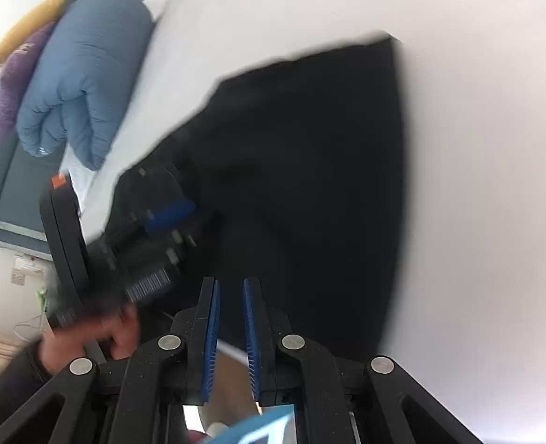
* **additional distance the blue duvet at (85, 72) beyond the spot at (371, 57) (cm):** 44.0
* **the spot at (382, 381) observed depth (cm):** 6.9
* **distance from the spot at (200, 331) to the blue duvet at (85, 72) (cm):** 95.3
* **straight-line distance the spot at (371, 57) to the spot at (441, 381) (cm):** 28.2
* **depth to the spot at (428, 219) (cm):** 19.8
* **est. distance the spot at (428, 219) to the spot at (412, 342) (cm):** 9.1
